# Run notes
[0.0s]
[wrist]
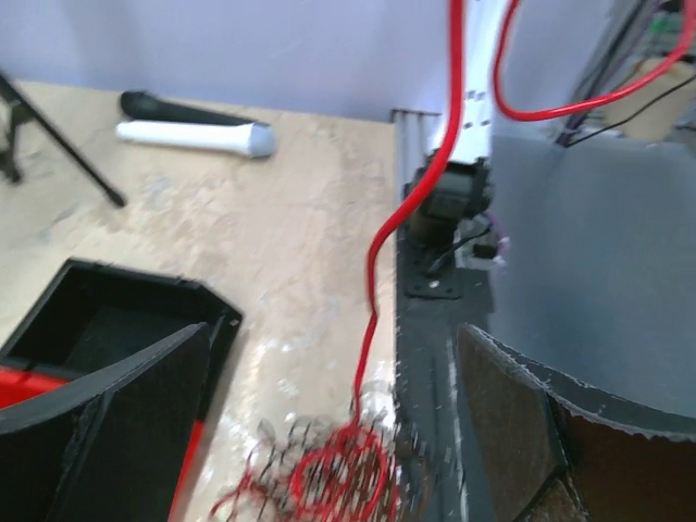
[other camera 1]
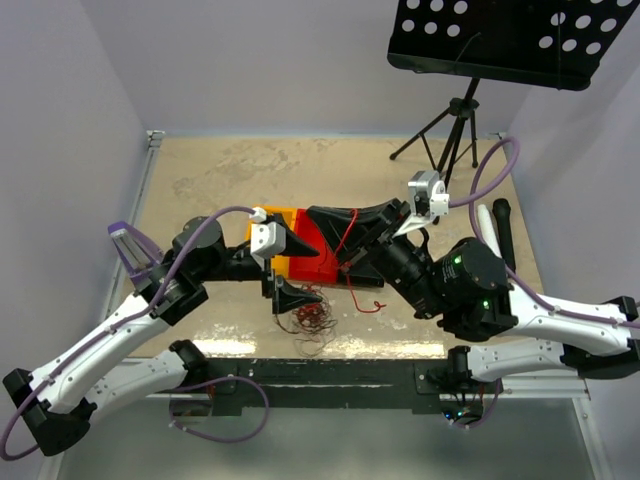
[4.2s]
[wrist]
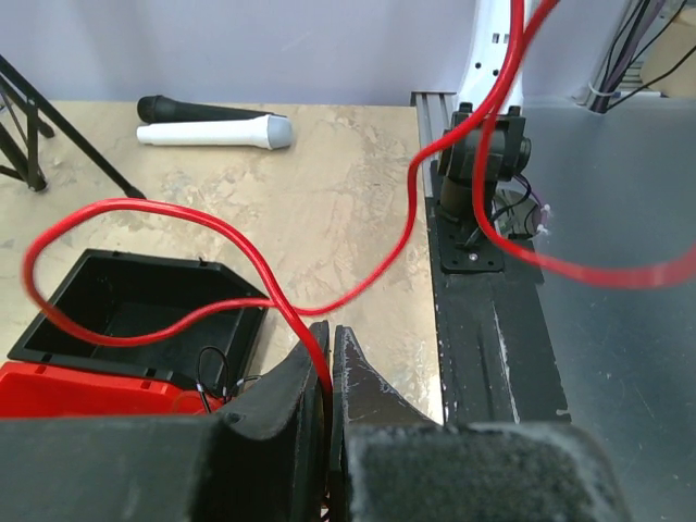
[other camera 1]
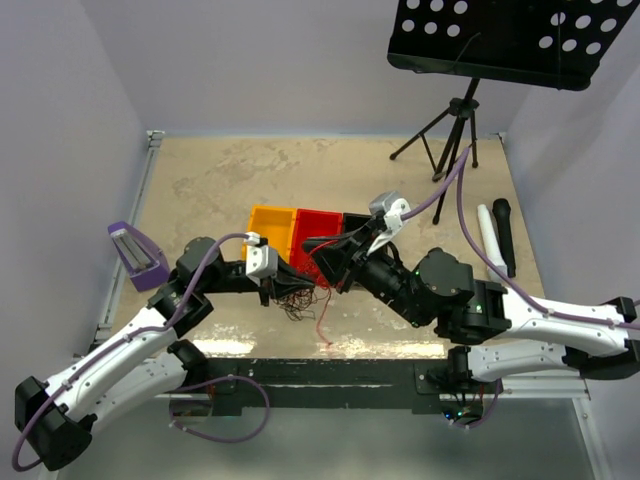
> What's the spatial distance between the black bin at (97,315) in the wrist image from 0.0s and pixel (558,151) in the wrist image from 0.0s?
approximately 73.5 centimetres
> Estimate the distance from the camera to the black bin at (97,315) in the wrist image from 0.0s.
approximately 47.1 centimetres
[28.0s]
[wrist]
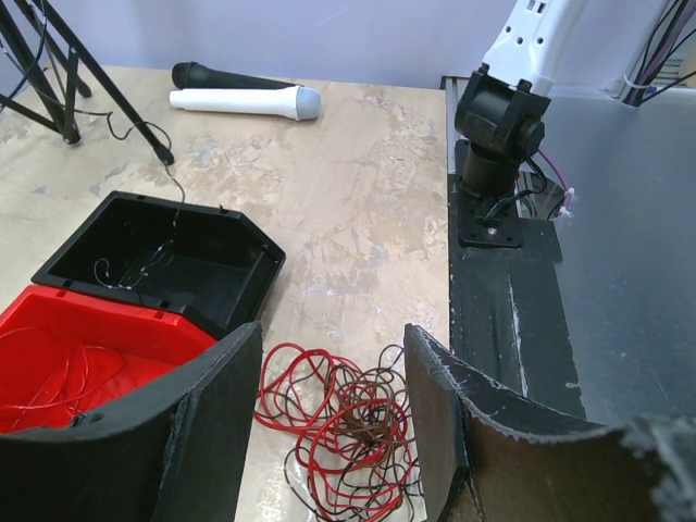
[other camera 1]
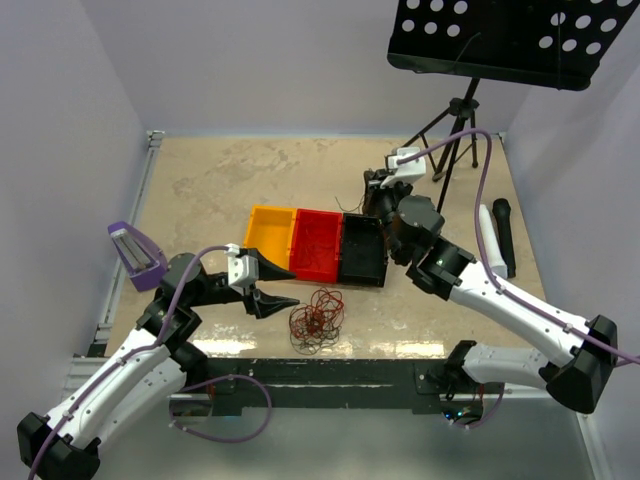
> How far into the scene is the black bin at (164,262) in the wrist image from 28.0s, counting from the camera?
approximately 46.2 centimetres
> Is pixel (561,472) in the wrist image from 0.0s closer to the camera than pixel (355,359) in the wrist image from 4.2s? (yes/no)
yes
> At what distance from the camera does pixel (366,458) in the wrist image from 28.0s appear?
approximately 33.2 centimetres
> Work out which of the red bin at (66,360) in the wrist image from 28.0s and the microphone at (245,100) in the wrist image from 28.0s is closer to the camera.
the red bin
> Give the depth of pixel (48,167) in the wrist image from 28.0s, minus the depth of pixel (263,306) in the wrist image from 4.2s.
14.8 centimetres
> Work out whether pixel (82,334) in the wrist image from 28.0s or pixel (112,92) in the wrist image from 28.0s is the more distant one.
pixel (112,92) in the wrist image from 28.0s
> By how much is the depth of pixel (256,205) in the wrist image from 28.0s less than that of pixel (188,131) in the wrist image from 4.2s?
10.1 centimetres
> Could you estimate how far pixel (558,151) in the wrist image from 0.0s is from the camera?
approximately 72.8 centimetres
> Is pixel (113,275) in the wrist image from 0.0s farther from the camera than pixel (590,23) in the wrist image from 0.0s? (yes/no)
no
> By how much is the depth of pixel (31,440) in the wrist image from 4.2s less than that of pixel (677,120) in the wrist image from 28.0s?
61.2 centimetres
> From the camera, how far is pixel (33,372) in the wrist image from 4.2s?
approximately 32.8 centimetres
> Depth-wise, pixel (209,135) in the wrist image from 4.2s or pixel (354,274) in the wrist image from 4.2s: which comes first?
pixel (354,274) in the wrist image from 4.2s
